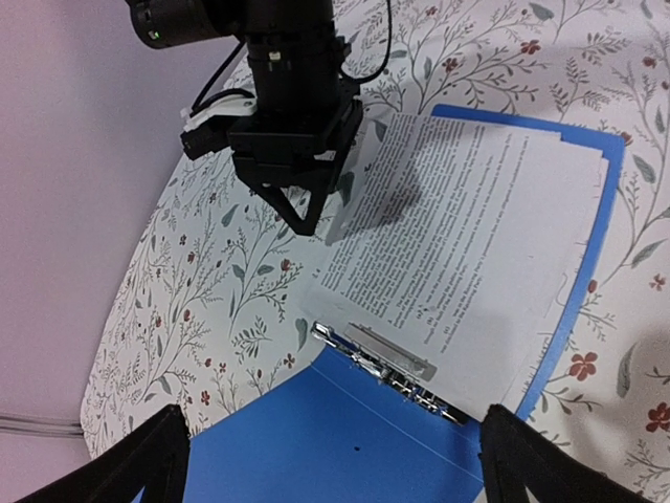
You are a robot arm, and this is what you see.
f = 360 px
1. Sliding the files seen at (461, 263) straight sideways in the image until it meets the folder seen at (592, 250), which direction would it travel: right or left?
Right.
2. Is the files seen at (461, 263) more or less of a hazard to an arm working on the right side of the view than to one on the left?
More.
